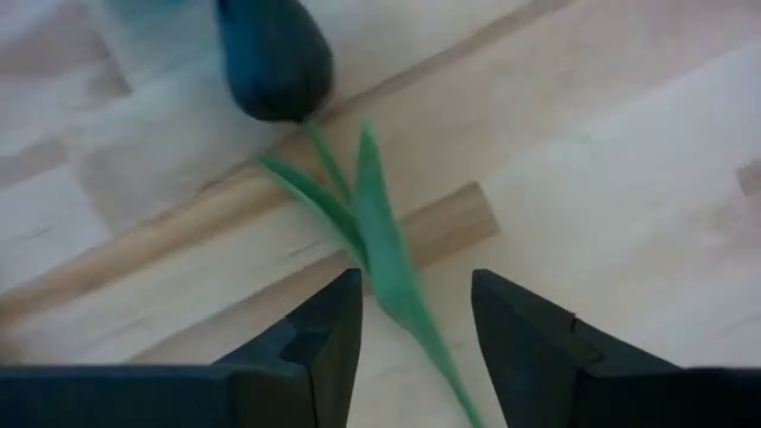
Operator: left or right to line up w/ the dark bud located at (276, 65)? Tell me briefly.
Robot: Left, I think.
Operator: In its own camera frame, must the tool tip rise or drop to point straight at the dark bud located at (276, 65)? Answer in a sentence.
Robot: Go up.
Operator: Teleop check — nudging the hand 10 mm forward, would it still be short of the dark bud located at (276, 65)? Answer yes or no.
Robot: yes
